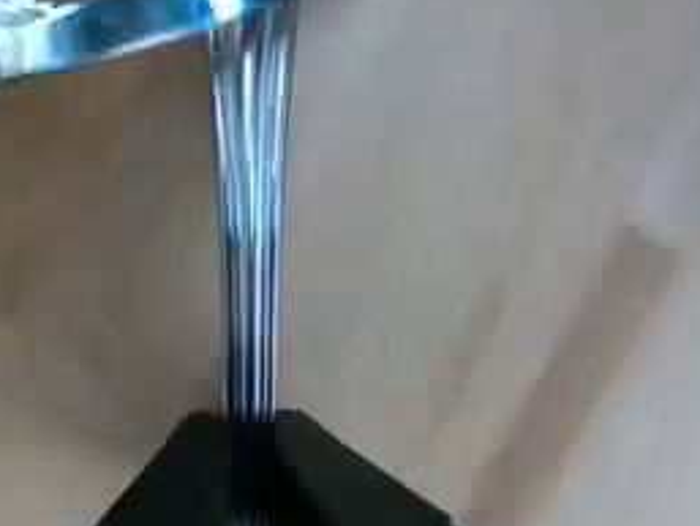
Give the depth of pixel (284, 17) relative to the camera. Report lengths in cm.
11.0 cm from the camera.
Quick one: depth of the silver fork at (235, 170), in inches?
That's 4.4 in.
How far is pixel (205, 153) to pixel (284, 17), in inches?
The distance is about 0.8 in.
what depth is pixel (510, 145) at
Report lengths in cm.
Estimated at 12.3 cm.
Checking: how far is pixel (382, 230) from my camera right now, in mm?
I'd say 119 mm.
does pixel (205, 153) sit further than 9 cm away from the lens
yes
